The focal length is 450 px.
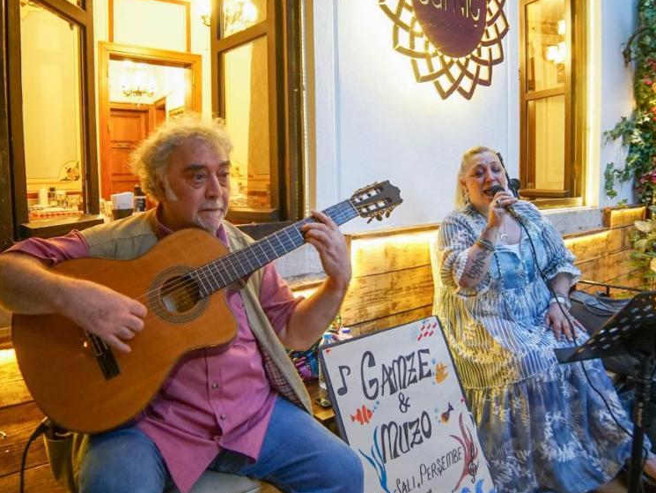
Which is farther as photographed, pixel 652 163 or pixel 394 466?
pixel 652 163

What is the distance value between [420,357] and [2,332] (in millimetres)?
1469

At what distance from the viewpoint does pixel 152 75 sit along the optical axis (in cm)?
508

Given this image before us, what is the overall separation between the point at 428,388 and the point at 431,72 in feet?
6.26

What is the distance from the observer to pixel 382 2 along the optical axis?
2457mm

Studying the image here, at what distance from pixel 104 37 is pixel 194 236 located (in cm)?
414

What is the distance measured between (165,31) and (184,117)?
4019 mm

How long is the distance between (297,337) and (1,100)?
1.25 m

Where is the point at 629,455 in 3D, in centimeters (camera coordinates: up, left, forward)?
(-89, -130, 206)

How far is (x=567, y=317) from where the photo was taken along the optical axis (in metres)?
2.20

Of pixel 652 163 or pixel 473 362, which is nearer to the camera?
pixel 473 362

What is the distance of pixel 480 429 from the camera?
2.14 metres

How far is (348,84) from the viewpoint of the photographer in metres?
2.36

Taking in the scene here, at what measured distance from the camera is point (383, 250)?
257 centimetres

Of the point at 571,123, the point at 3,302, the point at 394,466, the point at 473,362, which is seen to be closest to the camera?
the point at 3,302

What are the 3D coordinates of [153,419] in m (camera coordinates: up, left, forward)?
(-0.47, 0.48, 1.28)

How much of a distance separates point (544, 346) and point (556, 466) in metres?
0.50

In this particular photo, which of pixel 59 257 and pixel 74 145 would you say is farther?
pixel 74 145

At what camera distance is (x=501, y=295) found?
7.02ft

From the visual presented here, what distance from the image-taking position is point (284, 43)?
7.19ft

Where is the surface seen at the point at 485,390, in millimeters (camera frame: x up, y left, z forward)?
(-644, -715, 2135)

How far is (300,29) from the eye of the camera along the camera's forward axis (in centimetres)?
221

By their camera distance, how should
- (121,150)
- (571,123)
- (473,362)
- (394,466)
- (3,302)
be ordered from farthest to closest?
(121,150), (571,123), (473,362), (394,466), (3,302)
